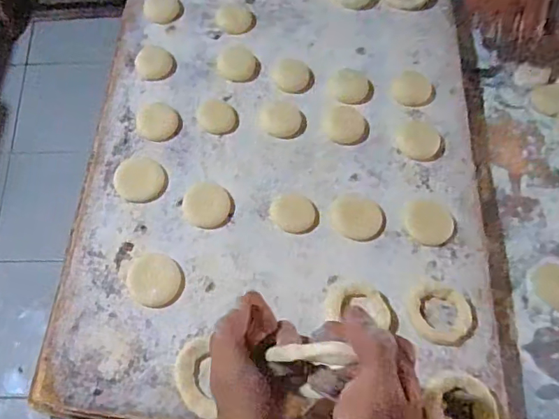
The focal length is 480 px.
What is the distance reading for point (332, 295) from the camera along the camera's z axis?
493 mm

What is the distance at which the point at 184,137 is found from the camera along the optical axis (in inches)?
21.52

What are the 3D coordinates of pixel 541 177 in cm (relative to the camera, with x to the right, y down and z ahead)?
(30.7, -4.1, 66.1)

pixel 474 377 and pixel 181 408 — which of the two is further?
pixel 474 377

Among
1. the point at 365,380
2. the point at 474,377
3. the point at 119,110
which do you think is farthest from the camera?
the point at 119,110

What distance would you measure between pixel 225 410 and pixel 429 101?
0.44 metres

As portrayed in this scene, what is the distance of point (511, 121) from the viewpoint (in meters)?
0.69

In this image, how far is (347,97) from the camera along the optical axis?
60.3cm

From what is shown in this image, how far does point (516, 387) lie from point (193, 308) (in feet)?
1.07

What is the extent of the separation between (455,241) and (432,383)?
0.15m

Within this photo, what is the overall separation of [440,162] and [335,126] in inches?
4.71

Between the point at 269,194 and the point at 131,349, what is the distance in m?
0.22

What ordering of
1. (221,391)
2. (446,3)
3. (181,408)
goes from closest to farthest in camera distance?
(221,391), (181,408), (446,3)

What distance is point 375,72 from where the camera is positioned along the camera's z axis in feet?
2.05

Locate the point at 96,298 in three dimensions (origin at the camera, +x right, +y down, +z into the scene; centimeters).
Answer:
(-18.3, 9.0, 45.6)

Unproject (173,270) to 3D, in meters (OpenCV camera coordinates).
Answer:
(-0.109, 0.062, 0.478)

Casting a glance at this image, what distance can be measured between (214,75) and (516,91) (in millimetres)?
411

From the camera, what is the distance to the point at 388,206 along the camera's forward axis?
54.9 centimetres

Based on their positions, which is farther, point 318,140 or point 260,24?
point 260,24

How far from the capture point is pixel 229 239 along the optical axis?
507 mm

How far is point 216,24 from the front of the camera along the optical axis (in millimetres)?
627

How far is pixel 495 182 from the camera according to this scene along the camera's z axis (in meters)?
0.65

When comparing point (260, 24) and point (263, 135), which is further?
point (260, 24)
